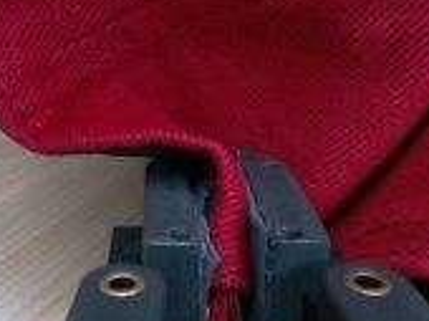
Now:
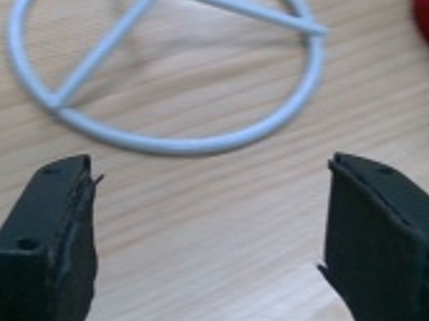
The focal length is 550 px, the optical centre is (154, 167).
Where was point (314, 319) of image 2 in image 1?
out of view
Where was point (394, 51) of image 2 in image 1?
hidden
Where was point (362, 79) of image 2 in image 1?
hidden
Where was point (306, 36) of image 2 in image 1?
out of view
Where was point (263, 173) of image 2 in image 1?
out of view
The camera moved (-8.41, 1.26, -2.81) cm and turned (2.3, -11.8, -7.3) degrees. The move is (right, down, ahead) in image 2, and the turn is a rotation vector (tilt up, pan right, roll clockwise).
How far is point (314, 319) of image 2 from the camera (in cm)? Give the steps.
Match in image 1: out of view, so can't triangulate
Estimated depth ≈ 17.4 cm
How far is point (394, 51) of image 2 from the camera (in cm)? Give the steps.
Match in image 1: hidden, so can't triangulate
Estimated depth ≈ 24.9 cm
